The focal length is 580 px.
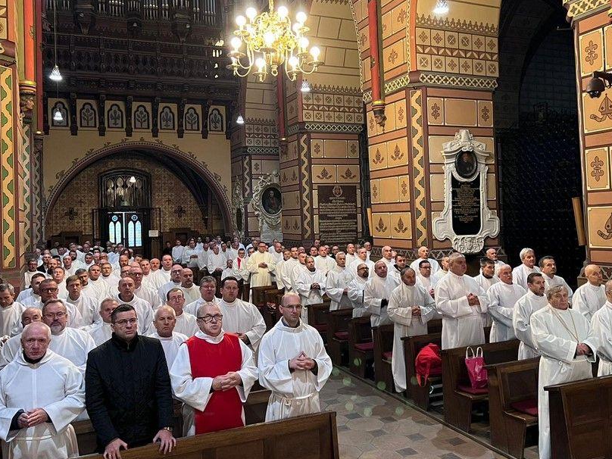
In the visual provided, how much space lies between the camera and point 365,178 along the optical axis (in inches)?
661

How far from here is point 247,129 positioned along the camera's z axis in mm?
21735

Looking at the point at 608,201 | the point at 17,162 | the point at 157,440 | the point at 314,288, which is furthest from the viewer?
the point at 314,288

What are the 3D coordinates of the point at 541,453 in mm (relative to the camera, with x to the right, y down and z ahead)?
(2069, 1966, 5107)

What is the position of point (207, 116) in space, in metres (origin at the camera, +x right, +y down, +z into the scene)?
(-3.88, -4.46, 22.91)

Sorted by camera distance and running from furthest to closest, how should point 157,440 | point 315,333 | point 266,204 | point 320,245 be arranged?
point 266,204, point 320,245, point 315,333, point 157,440

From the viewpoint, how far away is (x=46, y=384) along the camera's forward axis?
4150 millimetres

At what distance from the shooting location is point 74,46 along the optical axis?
20565mm

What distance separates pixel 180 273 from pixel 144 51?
598 inches

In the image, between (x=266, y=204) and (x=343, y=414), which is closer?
(x=343, y=414)

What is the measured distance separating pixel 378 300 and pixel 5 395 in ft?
18.1

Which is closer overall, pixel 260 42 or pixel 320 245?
pixel 260 42

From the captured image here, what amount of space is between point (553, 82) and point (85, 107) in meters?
16.1

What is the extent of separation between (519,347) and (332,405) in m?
2.37

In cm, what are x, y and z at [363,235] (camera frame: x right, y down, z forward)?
(163, 16, 1648)

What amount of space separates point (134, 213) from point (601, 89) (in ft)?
65.2

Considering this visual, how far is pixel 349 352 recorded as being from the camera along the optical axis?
878 centimetres

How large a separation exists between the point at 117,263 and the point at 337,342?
25.7ft

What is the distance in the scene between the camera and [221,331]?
4.62 m

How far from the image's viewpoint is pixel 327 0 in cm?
1537

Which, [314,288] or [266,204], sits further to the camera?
[266,204]

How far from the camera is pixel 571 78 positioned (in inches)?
684

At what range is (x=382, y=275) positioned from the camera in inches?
368
